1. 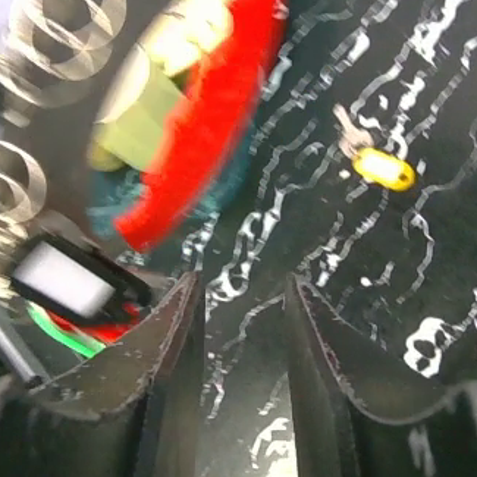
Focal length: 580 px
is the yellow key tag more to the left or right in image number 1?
Right
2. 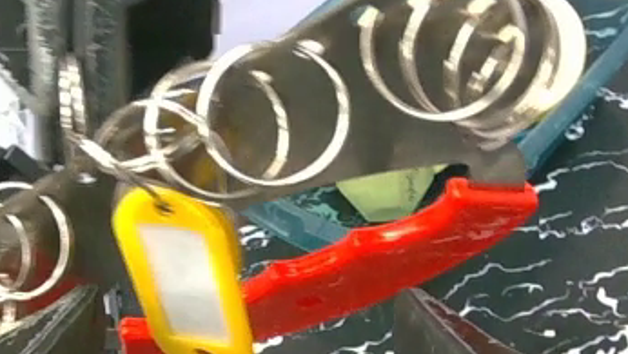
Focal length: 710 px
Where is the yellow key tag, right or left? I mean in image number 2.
Left
